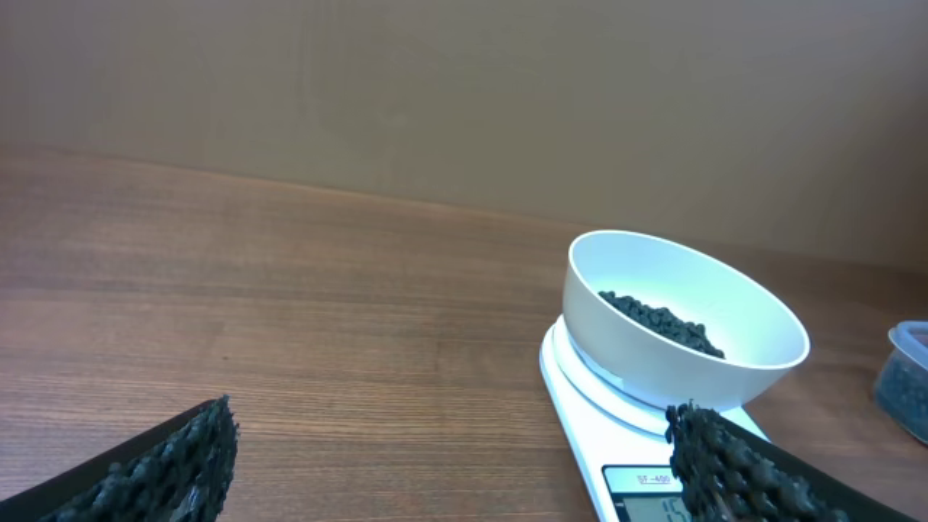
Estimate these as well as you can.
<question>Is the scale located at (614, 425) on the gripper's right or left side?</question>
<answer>I'd say right.</answer>
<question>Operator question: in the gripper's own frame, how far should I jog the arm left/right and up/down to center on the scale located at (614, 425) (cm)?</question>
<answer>Move 9.9 cm to the right and 16.2 cm down.</answer>
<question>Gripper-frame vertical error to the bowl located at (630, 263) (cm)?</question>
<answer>The up/down move of the end effector in its own frame that lines it up with the bowl located at (630, 263) is 10.9 cm down.</answer>
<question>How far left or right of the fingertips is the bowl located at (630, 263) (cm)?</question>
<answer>Approximately 14.3 cm to the right.</answer>
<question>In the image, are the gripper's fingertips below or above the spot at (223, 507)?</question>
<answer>In the image, the gripper's fingertips are above the spot at (223, 507).</answer>
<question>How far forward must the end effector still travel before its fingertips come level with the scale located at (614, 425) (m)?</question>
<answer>0.161 m from the fingertips.</answer>
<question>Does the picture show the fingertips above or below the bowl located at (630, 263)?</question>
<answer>The fingertips appear below the bowl located at (630, 263) in the picture.</answer>
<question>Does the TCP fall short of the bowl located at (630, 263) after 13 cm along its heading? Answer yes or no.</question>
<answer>Yes.</answer>
